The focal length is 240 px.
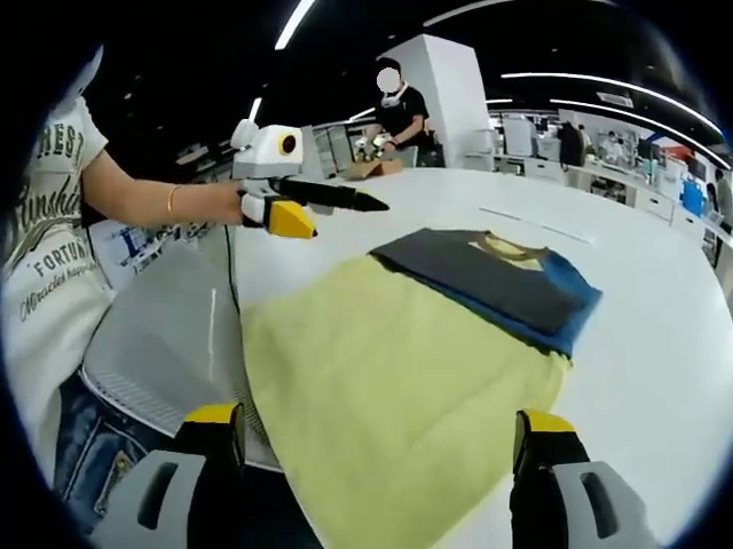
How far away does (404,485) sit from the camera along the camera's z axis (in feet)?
0.411

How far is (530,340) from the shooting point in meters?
0.199

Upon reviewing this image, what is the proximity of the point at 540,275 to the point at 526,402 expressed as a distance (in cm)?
19.6

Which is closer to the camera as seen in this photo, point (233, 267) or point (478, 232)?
point (478, 232)

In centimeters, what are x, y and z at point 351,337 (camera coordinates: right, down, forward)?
(-2.7, 4.4, 25.7)

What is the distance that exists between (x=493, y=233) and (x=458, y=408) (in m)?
0.351

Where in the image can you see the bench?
(664, 344)

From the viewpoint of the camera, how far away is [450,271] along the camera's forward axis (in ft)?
1.043

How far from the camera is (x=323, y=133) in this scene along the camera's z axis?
4.722 m

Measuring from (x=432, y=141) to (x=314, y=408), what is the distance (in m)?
1.836

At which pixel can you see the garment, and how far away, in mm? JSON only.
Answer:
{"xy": [493, 286], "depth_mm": 275}

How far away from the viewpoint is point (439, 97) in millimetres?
2064

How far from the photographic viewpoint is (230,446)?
65 mm

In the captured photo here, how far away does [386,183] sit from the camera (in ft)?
3.359

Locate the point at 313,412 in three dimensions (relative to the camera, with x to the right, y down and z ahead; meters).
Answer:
(-0.055, 0.100, 0.188)

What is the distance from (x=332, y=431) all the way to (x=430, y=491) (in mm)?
89

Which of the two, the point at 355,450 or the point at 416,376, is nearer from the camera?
the point at 355,450

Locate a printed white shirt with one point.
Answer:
[52,263]

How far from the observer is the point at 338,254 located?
445mm

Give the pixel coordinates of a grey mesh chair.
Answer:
(160, 332)

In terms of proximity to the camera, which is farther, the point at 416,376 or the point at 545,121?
the point at 545,121
